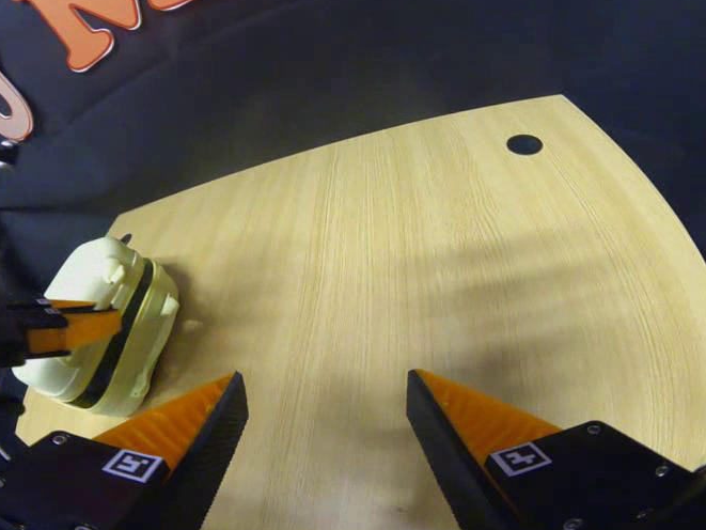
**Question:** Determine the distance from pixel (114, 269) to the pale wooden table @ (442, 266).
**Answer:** about 37.2 centimeters

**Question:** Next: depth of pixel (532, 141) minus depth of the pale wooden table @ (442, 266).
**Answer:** about 5.8 centimeters

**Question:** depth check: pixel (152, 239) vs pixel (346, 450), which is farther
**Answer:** pixel (152, 239)

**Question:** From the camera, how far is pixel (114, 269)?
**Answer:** about 33.1 centimeters

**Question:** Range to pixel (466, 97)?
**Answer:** about 47.6 centimeters

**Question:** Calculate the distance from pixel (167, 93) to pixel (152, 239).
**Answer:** about 34.3 centimeters

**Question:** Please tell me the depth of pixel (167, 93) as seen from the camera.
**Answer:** about 43.9 centimeters

